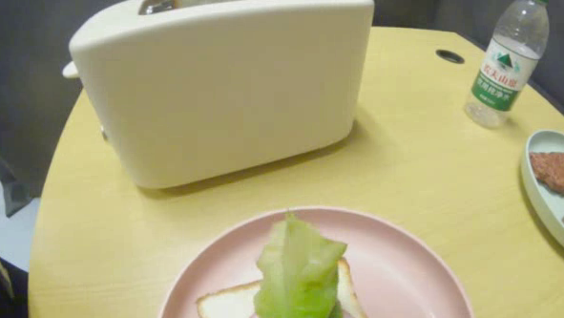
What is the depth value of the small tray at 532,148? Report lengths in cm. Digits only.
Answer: 27.9
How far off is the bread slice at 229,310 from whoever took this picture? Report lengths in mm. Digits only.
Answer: 159
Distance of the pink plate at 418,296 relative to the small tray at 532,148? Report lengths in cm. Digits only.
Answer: 25.8
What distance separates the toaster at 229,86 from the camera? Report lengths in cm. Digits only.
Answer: 19.9
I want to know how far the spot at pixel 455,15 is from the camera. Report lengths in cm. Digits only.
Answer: 62.6
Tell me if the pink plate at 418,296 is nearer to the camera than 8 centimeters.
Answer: No.
